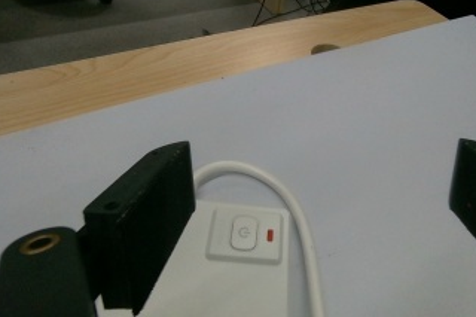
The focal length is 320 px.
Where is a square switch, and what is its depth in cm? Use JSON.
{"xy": [244, 235], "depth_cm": 16.8}
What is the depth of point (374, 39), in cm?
41.3
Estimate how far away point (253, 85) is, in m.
0.289
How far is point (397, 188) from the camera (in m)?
0.239
